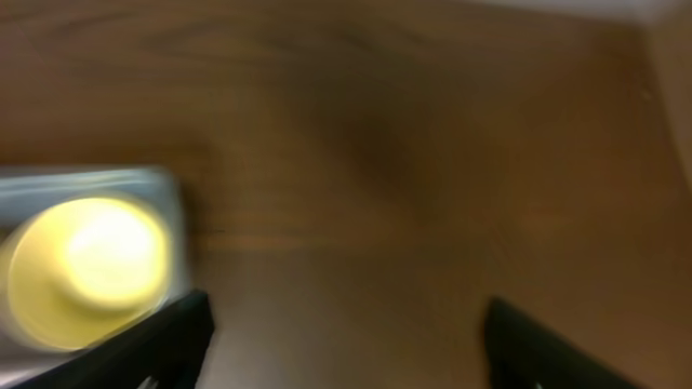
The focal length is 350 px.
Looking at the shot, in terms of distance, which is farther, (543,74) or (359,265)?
(543,74)

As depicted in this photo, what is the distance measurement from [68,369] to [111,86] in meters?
0.413

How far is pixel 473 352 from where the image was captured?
1.232 feet

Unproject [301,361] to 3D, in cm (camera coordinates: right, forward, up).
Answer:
(-4.2, 34.8, -16.8)

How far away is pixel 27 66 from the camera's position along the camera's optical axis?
14.63 inches

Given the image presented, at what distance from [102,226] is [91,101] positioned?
5.70 inches

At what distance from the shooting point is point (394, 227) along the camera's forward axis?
394 mm

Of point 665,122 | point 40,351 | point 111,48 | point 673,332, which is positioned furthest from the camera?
point 665,122

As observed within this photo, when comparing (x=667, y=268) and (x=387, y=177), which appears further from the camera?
(x=667, y=268)

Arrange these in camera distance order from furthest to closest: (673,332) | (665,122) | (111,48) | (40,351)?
(665,122) > (673,332) > (111,48) > (40,351)

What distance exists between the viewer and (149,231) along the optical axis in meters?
0.338

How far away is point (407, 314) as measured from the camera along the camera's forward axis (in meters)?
0.374

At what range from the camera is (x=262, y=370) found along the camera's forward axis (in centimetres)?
34.1

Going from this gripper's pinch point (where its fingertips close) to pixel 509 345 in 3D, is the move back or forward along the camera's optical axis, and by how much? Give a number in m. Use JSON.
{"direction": "back", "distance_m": 0.017}

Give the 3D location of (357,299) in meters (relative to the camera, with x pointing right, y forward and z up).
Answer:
(0.015, 0.370, -0.112)

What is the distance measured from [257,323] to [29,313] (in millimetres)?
182

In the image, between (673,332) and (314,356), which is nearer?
(314,356)

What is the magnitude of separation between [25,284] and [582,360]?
1.222 ft

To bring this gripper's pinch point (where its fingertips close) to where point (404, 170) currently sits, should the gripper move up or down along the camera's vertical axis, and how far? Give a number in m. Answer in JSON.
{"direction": "up", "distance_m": 0.062}

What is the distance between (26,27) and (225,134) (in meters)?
0.244

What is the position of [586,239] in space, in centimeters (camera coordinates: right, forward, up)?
(29.9, 42.8, -5.7)

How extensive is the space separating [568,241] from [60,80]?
607mm

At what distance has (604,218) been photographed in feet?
1.439

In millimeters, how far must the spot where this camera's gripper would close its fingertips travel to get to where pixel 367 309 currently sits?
289

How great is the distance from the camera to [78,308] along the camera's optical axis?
306 mm

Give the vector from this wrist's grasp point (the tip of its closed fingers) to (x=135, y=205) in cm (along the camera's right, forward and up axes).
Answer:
(-17.8, 20.5, 2.4)

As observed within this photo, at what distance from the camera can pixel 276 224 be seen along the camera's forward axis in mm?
375
